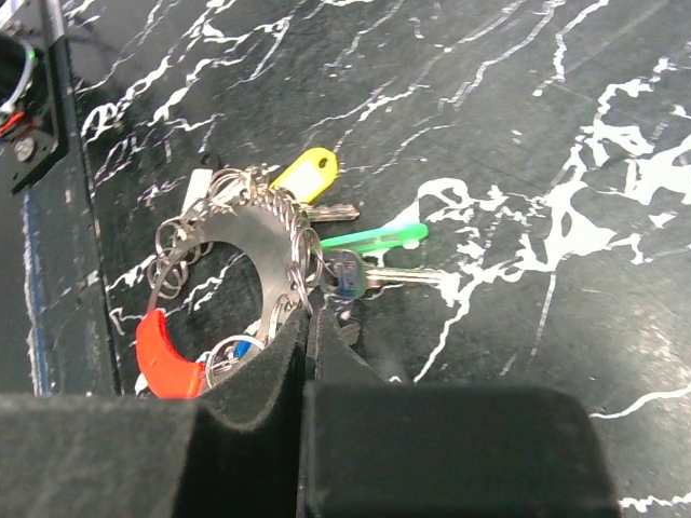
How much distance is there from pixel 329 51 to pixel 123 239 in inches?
6.65

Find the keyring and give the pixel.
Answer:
(238, 229)

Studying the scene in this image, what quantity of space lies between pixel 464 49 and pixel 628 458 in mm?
171

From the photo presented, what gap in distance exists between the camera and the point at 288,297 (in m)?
0.209

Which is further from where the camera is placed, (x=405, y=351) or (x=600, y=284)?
(x=405, y=351)

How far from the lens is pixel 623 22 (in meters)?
0.179

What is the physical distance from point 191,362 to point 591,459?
0.714ft

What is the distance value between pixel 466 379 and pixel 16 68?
1.363 feet

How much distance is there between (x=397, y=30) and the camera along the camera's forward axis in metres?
0.227

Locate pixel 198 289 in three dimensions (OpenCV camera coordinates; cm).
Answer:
(-8.0, 1.7, 25.1)

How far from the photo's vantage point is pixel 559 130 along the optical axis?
18.1 centimetres

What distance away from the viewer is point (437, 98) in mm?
209

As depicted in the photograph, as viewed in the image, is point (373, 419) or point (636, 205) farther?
point (636, 205)

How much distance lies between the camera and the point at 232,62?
0.915ft

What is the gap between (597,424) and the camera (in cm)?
15.4

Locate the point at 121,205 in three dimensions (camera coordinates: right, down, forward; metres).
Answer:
(-0.145, -0.035, 0.299)

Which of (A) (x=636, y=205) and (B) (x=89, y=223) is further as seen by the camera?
(B) (x=89, y=223)

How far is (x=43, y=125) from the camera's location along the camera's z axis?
363 mm
